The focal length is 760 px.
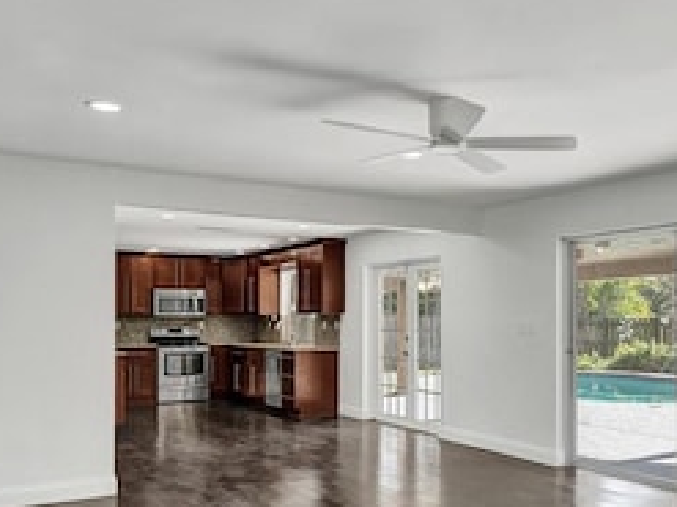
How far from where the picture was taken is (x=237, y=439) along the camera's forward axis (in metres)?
8.38

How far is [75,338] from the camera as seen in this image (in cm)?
599

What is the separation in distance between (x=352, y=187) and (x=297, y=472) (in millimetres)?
2488

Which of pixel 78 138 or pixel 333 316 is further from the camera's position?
pixel 333 316

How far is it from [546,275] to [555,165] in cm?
159

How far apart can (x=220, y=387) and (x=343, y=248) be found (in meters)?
3.66

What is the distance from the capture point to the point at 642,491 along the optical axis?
5337 millimetres

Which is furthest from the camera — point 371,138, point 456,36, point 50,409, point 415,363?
point 415,363

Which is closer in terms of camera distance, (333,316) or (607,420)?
(607,420)

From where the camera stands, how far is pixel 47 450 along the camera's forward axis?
5.83 metres

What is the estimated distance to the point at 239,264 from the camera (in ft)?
41.2

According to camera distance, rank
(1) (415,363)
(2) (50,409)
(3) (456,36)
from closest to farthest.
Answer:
1. (3) (456,36)
2. (2) (50,409)
3. (1) (415,363)

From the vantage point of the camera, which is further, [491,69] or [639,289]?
[639,289]

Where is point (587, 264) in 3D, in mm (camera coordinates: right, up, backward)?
(2245, -101, -6464)

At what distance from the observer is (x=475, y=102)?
12.6ft

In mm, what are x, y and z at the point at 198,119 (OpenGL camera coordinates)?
(-729, 737, -4545)

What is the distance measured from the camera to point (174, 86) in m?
3.95

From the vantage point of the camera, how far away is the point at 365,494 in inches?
223

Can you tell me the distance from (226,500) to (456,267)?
3582 mm

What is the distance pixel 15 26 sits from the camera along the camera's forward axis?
328 cm

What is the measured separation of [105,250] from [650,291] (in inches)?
166

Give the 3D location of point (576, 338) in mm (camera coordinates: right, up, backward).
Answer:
(2168, -771, -6511)

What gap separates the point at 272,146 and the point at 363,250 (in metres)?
4.82
